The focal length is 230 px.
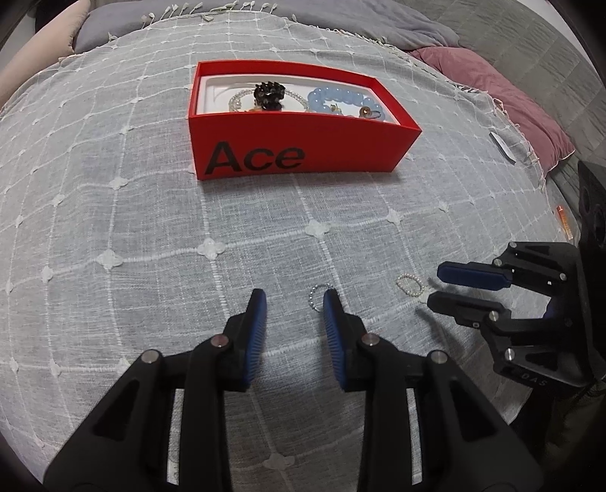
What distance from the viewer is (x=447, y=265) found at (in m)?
0.14

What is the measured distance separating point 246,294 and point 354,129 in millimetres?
132

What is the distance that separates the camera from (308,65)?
173mm

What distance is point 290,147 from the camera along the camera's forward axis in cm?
15.4

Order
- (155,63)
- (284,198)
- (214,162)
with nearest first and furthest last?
(214,162), (284,198), (155,63)

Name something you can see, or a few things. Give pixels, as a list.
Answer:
- pink pillow (511, 106)
- small silver bead ring (314, 298)
- blue bead bracelet (342, 97)
- small pearl ring (409, 284)
- grey pillow (114, 30)

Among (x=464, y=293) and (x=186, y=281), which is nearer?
(x=186, y=281)

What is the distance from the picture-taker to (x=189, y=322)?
0.384 ft

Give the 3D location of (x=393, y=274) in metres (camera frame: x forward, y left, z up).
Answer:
(0.157, -0.073, -0.027)

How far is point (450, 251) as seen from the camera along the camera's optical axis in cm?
17.8

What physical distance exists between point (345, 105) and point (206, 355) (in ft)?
0.67

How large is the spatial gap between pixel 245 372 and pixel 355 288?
0.10m

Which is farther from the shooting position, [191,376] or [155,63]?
[155,63]

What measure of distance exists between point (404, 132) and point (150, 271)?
0.688 feet

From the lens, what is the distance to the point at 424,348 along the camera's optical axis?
0.14 m

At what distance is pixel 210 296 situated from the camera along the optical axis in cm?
12.6

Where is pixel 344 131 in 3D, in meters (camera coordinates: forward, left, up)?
(0.149, -0.036, 0.075)

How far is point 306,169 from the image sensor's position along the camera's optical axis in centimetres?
18.0
